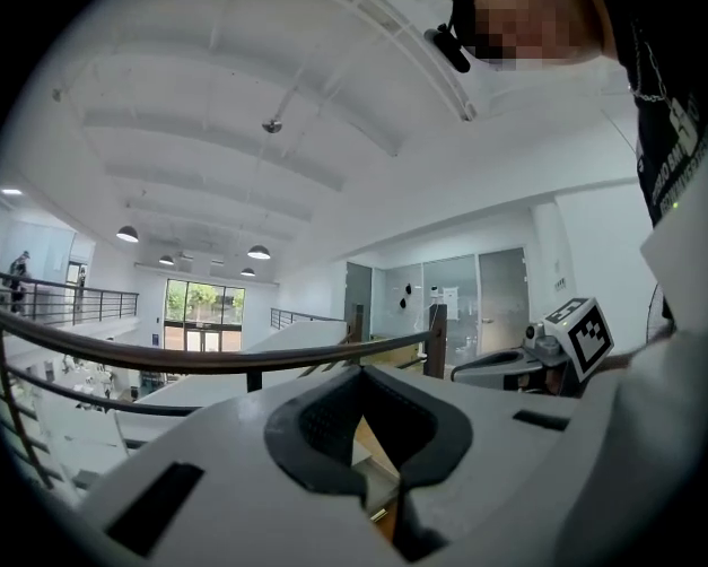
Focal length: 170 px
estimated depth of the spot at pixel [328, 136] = 228.6 centimetres.
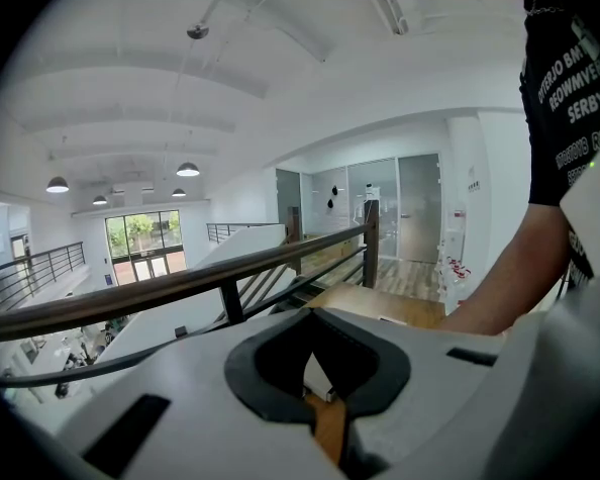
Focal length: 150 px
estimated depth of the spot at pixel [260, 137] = 289.6 centimetres.
